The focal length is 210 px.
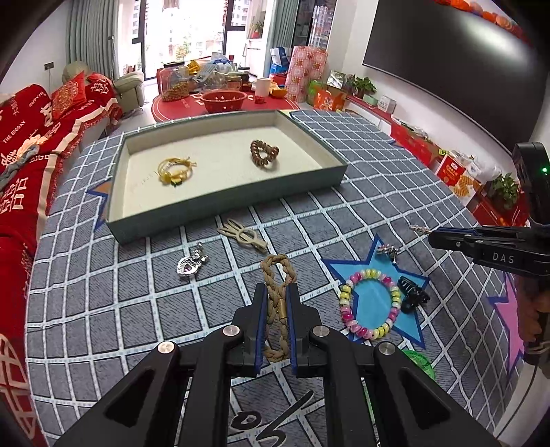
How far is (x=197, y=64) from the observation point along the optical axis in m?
1.06

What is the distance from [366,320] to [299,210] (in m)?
0.14

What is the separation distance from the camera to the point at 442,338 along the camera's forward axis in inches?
6.15

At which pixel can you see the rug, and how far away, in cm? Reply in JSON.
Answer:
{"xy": [378, 179], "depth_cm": 31.9}

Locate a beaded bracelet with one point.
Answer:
(370, 303)

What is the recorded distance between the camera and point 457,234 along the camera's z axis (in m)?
0.15

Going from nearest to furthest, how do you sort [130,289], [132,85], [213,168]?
[130,289], [213,168], [132,85]

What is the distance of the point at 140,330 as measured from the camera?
13.5cm

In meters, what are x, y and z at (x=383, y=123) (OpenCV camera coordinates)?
(1.002, -1.064, 1.632)

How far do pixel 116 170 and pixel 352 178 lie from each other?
0.34 meters

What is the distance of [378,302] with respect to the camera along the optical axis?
0.592 feet

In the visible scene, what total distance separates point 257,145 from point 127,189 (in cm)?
19.6

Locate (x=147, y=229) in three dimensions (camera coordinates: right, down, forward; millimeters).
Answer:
(-131, -6, 185)

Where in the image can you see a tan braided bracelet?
(276,292)

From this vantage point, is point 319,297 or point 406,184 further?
point 406,184

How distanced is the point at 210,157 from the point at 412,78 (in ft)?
6.93

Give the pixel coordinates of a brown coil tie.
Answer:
(263, 153)

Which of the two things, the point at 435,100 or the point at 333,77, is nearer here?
the point at 435,100

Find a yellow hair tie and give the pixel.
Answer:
(174, 170)

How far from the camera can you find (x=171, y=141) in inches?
12.24

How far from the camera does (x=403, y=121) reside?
1575mm

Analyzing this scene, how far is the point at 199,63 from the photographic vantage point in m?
1.07

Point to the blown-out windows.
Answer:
(179,31)
